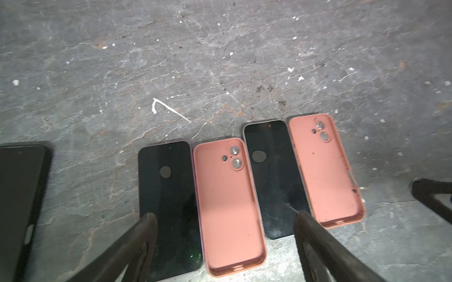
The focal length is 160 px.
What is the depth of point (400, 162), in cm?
25.6
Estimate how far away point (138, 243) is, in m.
0.075
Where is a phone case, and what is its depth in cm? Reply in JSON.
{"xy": [332, 185], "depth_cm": 23.2}
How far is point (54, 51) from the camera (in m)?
0.256
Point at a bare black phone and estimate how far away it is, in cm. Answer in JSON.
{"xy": [276, 173], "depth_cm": 22.4}
